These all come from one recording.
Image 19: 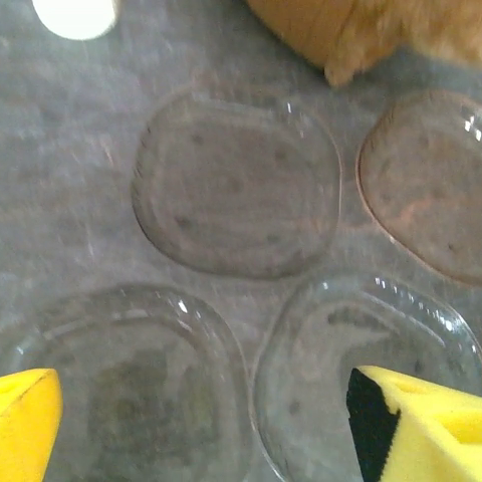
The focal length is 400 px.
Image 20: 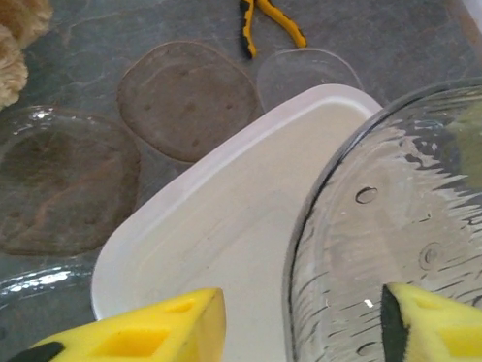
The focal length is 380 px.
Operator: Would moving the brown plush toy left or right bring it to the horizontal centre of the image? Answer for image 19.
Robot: Left
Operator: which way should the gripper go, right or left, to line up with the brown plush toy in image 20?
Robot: Left
